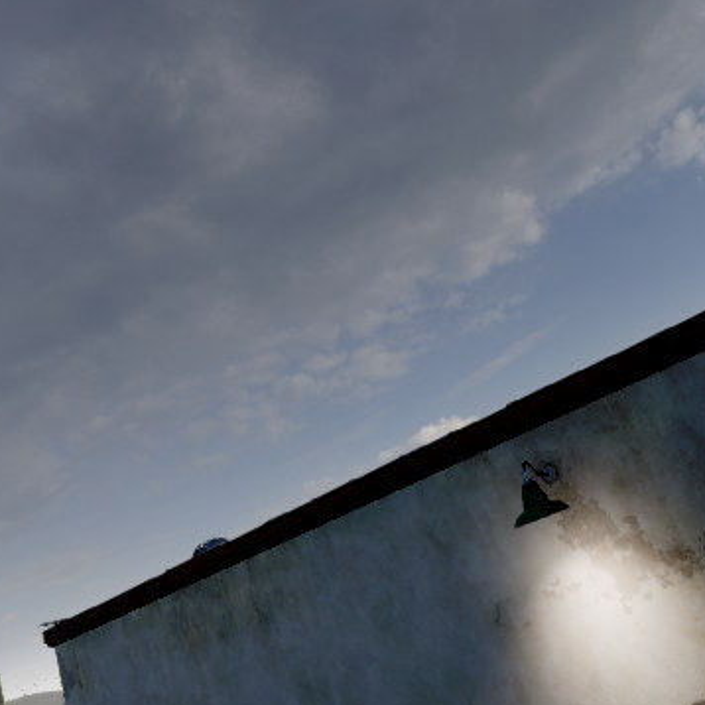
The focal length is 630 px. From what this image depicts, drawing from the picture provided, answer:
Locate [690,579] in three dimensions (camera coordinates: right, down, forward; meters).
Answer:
(2.53, 1.71, 4.42)

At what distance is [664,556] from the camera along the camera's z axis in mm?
4540

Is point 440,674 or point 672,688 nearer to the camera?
point 672,688

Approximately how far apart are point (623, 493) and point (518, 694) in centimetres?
198

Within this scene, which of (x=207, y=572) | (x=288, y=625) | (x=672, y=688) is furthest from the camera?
(x=207, y=572)

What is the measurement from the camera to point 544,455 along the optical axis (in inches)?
204

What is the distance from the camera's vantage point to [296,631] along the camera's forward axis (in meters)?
6.78

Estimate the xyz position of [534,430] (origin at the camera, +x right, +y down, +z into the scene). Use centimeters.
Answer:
(158, 68, 525)

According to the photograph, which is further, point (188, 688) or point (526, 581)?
point (188, 688)

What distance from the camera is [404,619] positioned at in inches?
234

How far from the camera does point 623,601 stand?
471 centimetres

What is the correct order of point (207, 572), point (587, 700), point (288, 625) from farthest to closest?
point (207, 572)
point (288, 625)
point (587, 700)

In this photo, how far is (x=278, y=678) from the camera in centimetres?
690

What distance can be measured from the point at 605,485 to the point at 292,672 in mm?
4017

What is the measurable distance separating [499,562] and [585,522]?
0.88m

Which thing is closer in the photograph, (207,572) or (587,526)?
(587,526)

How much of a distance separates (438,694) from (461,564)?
123cm

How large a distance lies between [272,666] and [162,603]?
1.93 m

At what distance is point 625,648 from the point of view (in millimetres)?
4681

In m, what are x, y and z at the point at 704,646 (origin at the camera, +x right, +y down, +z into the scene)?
(2.59, 2.17, 4.34)

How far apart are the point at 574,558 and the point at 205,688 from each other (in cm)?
490

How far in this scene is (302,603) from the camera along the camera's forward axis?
22.2 feet

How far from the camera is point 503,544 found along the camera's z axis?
211 inches
